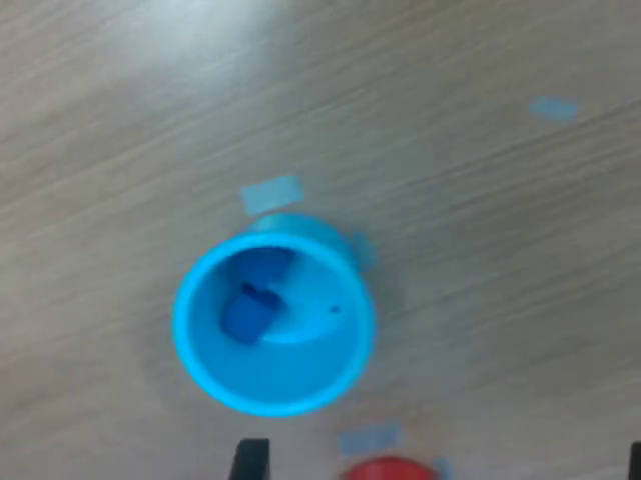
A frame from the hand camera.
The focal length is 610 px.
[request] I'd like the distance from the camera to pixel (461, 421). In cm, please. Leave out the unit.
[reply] 40
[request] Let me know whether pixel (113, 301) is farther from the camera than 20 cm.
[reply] yep
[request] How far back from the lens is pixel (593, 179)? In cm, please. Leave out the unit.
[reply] 34
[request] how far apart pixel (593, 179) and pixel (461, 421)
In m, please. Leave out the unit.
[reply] 0.17
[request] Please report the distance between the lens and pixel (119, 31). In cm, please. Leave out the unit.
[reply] 33
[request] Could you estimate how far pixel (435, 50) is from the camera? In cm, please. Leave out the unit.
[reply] 32
